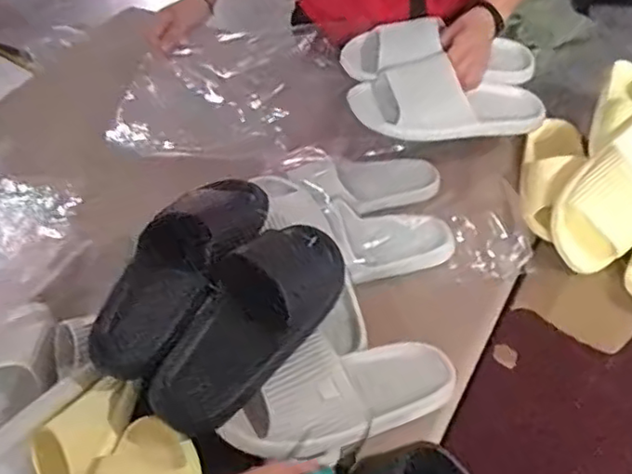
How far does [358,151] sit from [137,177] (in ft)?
1.199

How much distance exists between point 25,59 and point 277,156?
106.1cm

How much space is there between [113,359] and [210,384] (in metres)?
0.110

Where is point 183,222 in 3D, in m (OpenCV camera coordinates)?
(-0.140, -0.015, 0.704)

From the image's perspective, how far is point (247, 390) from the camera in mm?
634

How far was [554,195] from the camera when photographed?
34.45 inches

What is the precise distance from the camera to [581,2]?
2.325m

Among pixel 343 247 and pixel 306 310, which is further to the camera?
pixel 343 247

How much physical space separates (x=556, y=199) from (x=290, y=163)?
1.192 ft

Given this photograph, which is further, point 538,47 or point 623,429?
point 538,47

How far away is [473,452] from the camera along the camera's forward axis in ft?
2.297

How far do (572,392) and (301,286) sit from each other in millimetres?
332

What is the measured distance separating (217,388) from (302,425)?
0.090 m

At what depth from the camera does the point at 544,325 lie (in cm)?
79.7

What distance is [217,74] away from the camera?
108.1 centimetres

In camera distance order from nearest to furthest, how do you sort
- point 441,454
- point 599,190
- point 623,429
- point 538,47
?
point 441,454 → point 623,429 → point 599,190 → point 538,47

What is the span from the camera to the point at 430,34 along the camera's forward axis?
905 mm

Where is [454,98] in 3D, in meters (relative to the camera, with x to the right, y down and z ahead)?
(0.177, -0.176, 0.846)

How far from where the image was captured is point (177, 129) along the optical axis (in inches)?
41.00

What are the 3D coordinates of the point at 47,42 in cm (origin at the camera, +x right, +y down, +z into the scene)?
(-72.7, -52.8, 180.0)

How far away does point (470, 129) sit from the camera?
2.946ft

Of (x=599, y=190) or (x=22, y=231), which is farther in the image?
(x=22, y=231)

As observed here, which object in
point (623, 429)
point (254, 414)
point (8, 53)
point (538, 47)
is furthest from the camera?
point (538, 47)
